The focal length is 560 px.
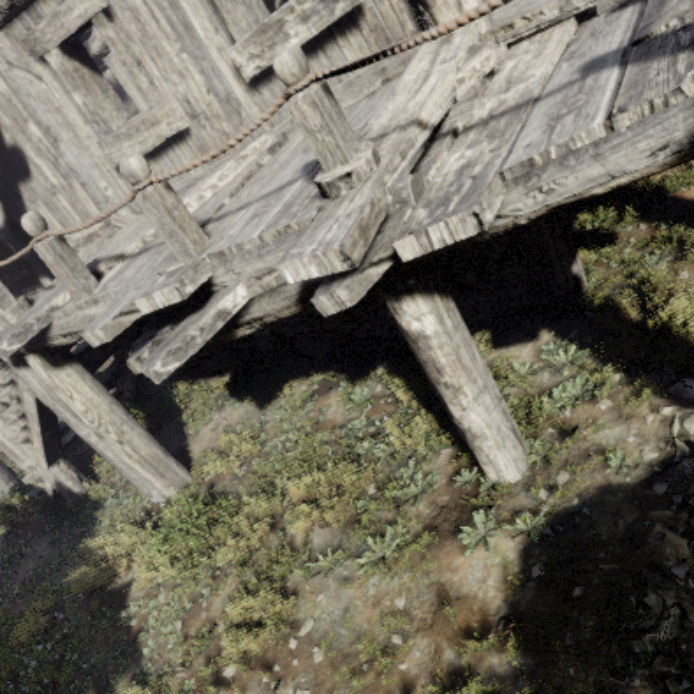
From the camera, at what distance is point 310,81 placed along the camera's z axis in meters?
3.42

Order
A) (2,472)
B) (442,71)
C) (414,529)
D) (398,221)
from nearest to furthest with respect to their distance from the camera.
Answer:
1. (398,221)
2. (442,71)
3. (414,529)
4. (2,472)

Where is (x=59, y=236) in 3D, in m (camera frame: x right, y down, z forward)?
(-2.51, -0.92, 5.21)

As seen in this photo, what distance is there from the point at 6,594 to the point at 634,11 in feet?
32.2

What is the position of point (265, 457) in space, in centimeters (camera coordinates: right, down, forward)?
(-101, 140, 692)

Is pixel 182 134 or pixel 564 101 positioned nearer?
pixel 564 101

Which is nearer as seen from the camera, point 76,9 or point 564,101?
point 564,101

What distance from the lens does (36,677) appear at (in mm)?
5952

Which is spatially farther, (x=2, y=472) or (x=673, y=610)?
(x=2, y=472)

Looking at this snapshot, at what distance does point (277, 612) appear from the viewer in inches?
188

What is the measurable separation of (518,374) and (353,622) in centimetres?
273

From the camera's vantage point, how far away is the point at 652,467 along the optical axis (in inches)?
154

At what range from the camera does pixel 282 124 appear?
596 centimetres

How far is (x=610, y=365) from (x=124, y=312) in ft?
12.9

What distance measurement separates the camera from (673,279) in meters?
4.99

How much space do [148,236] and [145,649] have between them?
4.08 meters

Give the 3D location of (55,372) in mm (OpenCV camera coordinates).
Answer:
(-3245, 328, 6437)

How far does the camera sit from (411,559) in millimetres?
4471

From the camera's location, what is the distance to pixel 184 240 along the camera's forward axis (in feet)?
14.2

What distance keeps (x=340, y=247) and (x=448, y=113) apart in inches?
65.5

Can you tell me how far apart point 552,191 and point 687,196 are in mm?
4268

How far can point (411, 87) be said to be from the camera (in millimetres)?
4392

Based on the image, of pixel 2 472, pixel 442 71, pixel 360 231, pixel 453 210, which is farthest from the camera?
pixel 2 472
